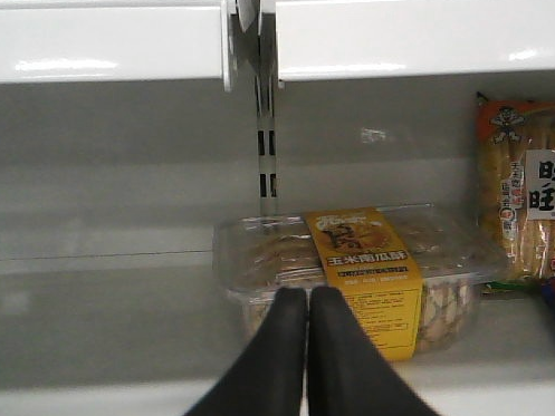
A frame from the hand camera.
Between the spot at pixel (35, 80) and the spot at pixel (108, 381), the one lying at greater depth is the spot at pixel (108, 381).
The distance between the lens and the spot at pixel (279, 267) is 44.8 cm.
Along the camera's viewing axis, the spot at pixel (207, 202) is 61.8 cm out.
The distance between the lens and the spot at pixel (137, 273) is 62.7 cm.
